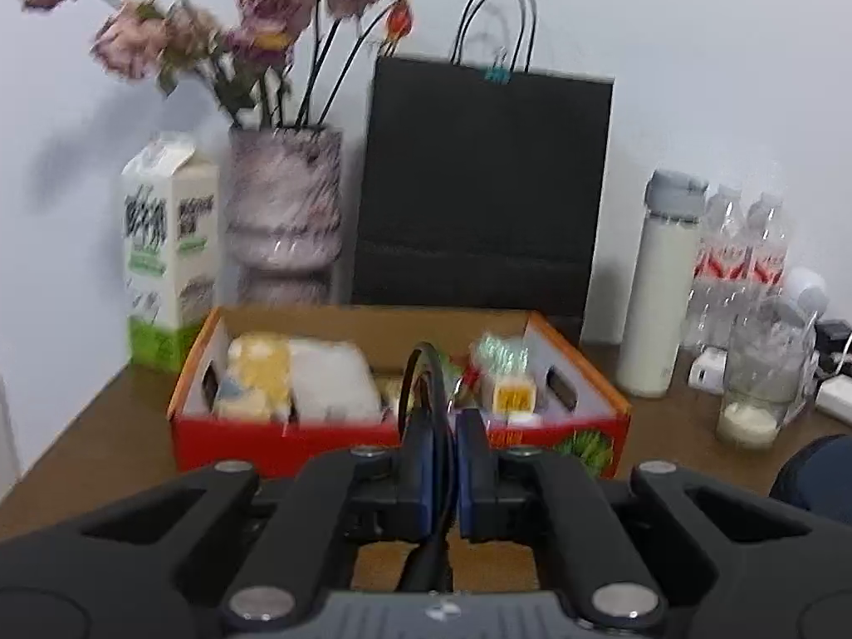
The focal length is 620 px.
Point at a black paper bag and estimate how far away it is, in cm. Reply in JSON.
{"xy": [483, 195], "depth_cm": 64.7}
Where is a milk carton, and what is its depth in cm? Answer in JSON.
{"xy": [172, 253], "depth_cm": 54.4}
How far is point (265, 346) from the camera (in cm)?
53.1
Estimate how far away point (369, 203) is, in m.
0.639
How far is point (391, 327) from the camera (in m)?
0.621
